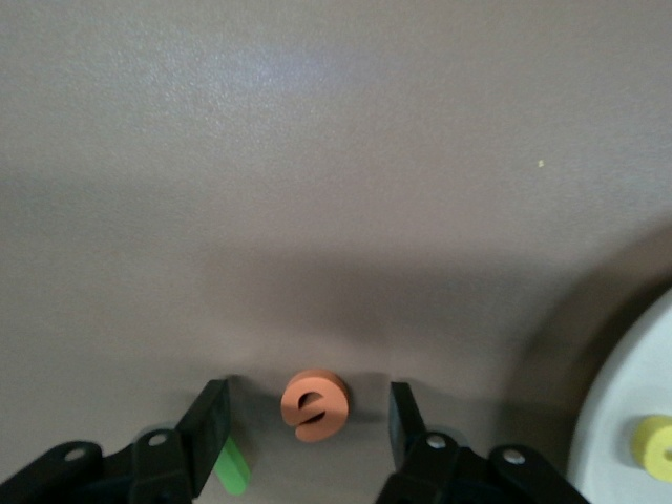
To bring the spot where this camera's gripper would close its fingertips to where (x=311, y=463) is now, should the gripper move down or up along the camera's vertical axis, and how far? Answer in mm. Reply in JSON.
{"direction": "down", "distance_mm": 26}

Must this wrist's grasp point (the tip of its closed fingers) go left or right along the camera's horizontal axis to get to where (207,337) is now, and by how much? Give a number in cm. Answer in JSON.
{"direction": "left", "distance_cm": 4.0}

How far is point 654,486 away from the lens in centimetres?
16.1

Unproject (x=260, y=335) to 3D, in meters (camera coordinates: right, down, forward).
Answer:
(-0.030, 0.032, 0.158)

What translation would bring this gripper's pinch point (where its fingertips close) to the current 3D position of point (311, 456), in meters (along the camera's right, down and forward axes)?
(0.000, 0.023, 0.001)

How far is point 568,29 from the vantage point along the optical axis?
14.1cm

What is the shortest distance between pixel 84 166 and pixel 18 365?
85 millimetres

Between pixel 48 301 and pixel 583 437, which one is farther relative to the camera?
pixel 48 301

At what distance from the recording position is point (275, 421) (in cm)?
16.3

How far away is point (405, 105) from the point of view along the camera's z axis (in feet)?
0.47

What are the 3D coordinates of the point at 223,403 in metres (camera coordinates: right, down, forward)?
(-0.042, 0.055, 0.149)

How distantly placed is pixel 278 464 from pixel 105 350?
8.3cm

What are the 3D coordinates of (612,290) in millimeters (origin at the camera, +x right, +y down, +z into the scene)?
(104, 14, 153)

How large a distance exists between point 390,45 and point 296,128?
0.04 meters

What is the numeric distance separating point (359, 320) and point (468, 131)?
0.264 feet

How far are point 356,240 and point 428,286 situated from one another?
32mm

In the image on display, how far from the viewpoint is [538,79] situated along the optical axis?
0.469 ft

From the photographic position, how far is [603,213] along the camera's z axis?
149 mm

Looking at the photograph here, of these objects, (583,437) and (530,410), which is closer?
(583,437)

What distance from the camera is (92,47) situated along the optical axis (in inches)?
5.63

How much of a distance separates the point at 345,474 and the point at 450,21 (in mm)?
177

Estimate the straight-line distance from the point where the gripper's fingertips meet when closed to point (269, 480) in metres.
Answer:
0.04

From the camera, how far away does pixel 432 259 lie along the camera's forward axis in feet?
0.50

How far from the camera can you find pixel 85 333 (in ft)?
0.52

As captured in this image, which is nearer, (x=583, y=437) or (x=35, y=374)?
(x=583, y=437)
